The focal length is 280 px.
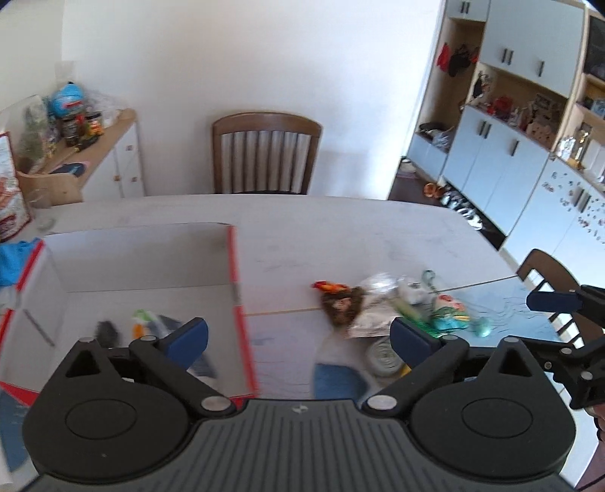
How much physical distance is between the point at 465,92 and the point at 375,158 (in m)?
2.00

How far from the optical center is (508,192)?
1781 mm

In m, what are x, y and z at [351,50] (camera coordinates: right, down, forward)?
(0.220, -0.850, 0.959)

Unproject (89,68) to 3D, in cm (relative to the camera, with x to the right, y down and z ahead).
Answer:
(-83.1, -72.5, 70.2)

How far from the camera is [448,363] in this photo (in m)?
0.07

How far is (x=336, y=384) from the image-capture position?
1.024 feet

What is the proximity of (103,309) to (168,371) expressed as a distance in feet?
1.15

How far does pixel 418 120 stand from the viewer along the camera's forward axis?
2.75 metres

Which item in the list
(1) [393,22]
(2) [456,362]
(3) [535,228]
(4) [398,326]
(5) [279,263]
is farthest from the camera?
(3) [535,228]

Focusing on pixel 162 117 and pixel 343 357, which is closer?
pixel 343 357

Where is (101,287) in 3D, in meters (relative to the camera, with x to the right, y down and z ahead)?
(-0.288, 0.051, 0.336)

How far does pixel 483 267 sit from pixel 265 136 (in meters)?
0.94

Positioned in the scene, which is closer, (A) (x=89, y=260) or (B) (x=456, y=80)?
(A) (x=89, y=260)

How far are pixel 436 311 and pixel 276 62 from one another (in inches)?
41.44

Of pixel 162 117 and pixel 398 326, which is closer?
pixel 398 326

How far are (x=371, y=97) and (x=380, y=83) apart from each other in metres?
0.09

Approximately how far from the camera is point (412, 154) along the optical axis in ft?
9.55

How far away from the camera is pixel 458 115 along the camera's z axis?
7.945ft

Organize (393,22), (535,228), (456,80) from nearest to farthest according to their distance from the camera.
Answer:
(393,22) → (535,228) → (456,80)

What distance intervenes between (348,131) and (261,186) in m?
0.49

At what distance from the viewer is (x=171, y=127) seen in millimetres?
1004

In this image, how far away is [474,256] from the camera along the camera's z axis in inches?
22.07

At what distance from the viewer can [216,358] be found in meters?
0.31
